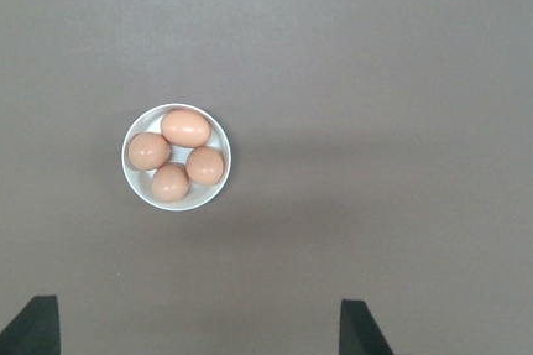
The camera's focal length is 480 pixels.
To touch the smooth tan-orange egg at pixel column 149, row 147, the robot must shift its gripper 80 millimetres left, 6 millimetres up and 359 millimetres forward.
